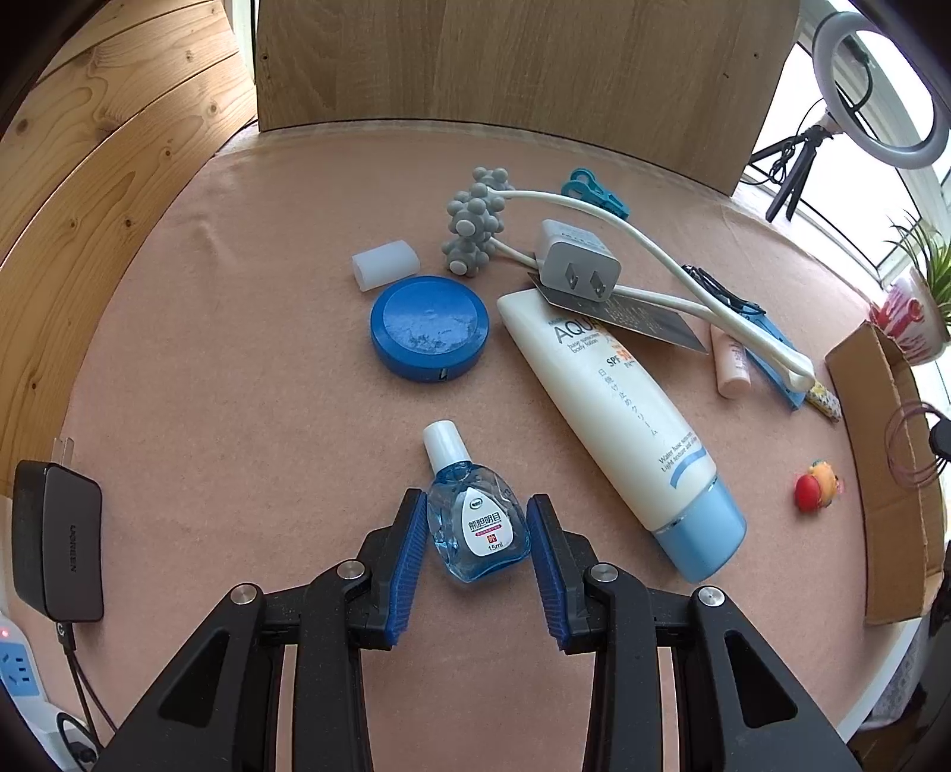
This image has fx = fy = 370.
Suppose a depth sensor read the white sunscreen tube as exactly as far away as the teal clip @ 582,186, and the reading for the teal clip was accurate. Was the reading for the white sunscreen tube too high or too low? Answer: too high
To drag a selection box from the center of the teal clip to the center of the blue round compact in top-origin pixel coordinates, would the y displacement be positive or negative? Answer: positive
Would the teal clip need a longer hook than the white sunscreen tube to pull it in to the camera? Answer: yes
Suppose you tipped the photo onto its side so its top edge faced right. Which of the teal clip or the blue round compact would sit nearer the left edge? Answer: the blue round compact
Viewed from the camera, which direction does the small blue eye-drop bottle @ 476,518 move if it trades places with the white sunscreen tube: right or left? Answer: right
